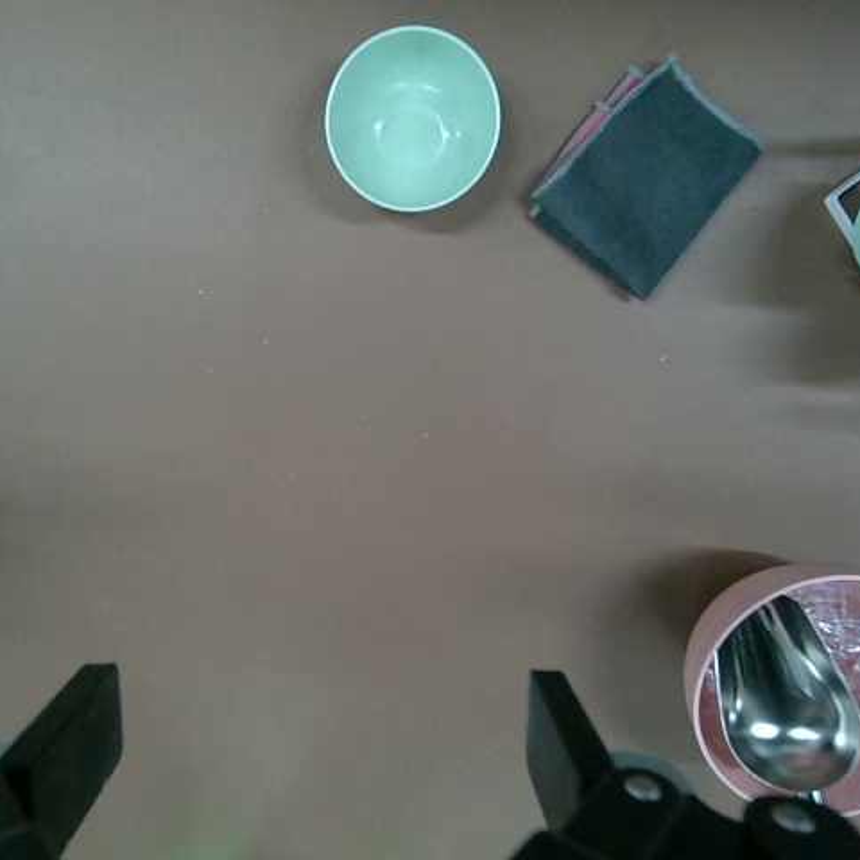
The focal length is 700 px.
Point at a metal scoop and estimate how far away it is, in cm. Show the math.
Position in the image: (791, 715)
Edges: (728, 743), (841, 675)
Size in pixels = sqrt((841 - 728)^2 + (743 - 675)^2) = 132 px
Physical size: about 10.1 cm
Distance = focal length * physical size / size in pixels = 700 * 10.1 / 132 = 53.6 cm
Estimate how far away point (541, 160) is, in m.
0.529
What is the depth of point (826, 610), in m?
0.559
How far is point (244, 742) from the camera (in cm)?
63.6
